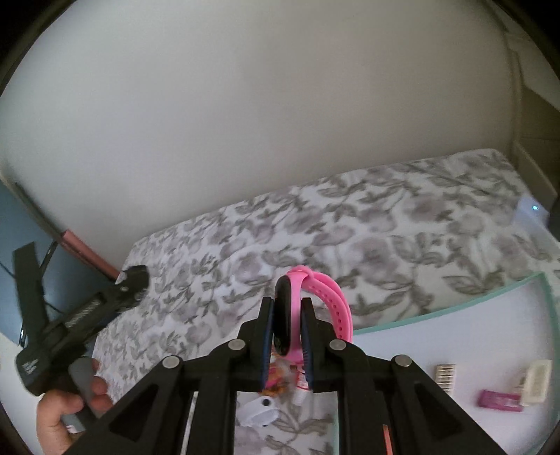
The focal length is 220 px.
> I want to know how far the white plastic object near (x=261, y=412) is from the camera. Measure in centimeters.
19
